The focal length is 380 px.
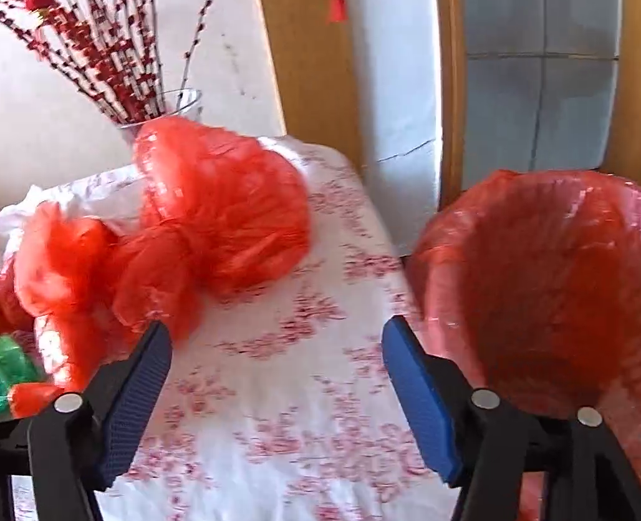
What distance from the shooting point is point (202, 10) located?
0.58 metres

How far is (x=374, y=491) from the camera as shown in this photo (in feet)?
0.49

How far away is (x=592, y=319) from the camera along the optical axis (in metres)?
0.32

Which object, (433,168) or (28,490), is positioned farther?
(433,168)

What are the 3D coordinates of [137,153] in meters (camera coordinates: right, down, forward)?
(-0.138, -0.080, 0.259)

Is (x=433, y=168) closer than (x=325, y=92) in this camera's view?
No

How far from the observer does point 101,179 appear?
35.8 centimetres

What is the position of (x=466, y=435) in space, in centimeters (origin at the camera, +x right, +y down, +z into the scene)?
(3.2, 3.8, 7.3)

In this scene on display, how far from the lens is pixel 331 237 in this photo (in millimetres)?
280

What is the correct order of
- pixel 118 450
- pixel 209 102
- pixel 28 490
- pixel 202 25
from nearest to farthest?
pixel 118 450, pixel 28 490, pixel 202 25, pixel 209 102

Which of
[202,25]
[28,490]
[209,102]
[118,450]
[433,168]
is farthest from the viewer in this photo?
[433,168]

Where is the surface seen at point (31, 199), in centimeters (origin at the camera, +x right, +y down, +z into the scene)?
(-27.7, -5.3, 29.1)

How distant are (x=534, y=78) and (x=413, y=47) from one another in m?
0.69

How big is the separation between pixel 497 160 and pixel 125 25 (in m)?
1.27

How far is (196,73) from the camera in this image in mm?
685

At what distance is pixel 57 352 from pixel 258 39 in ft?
2.26

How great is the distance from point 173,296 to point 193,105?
1.155ft

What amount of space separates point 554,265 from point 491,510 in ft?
1.05

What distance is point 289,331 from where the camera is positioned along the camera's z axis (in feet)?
0.73

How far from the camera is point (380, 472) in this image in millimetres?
155

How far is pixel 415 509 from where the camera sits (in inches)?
5.49

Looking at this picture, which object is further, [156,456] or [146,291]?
[146,291]

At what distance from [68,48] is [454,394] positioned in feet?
1.75
